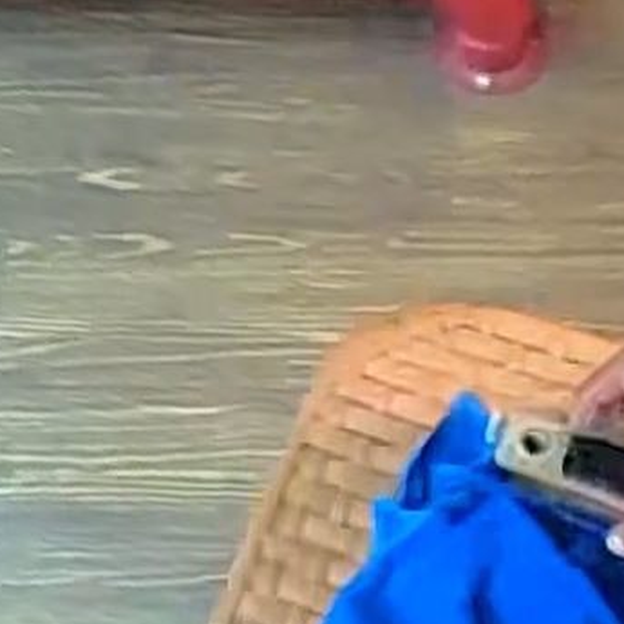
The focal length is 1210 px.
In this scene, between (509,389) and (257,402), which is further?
(257,402)

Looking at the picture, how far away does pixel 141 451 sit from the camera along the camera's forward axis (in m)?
1.172

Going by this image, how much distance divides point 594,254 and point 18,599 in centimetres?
62.2

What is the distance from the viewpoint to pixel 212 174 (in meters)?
1.293

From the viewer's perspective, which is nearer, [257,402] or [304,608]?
[304,608]

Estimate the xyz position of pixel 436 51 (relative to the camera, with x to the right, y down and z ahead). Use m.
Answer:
(0.133, -0.279, 1.276)

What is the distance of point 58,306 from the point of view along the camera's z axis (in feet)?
4.059

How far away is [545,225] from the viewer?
48.14 inches

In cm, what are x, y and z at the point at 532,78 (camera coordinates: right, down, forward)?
(24.1, -25.5, 130.0)

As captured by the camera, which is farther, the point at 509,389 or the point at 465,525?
the point at 509,389

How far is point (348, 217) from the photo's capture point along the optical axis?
125.0cm

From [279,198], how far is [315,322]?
0.147m

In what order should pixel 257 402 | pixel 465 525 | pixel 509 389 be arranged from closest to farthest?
pixel 465 525 → pixel 509 389 → pixel 257 402

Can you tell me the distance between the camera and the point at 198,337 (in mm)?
1208

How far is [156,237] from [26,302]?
0.142 metres

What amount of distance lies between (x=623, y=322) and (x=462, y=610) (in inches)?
24.79

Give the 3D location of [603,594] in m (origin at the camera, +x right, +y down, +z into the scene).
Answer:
(0.139, 0.134, 0.587)

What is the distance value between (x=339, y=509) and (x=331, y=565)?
0.029 m

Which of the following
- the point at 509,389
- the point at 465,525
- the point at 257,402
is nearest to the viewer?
the point at 465,525

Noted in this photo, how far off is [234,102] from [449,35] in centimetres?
24.5

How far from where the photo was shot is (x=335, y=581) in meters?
0.656

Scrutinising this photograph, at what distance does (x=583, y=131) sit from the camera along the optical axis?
4.159ft

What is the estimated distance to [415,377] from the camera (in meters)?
0.680
